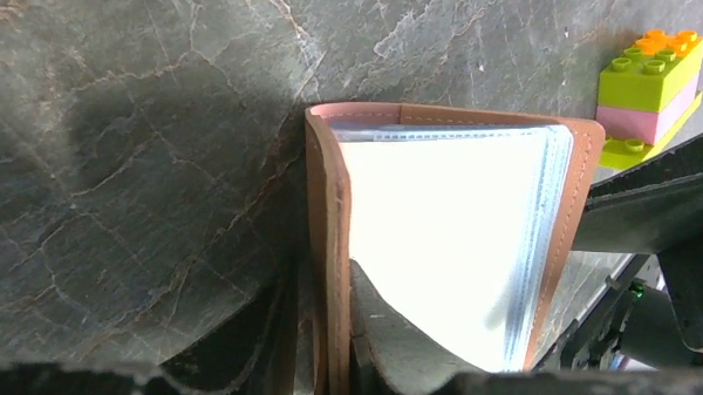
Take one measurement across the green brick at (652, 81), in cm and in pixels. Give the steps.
Physical span ≈ 2.9 cm
Opposite edges: (649, 57), (657, 111)
Span in the image = √((657 − 649)² + (111 − 57)²) = 55 px
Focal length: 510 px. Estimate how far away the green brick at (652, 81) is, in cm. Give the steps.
Distance = focal length × physical span / span in the image = 510 × 2.9 / 55 = 26.9 cm
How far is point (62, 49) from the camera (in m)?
0.10
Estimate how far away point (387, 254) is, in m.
0.15
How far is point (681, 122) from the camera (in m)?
0.29
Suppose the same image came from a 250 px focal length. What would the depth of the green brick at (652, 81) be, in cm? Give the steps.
Distance = focal length × physical span / span in the image = 250 × 2.9 / 55 = 13.2 cm
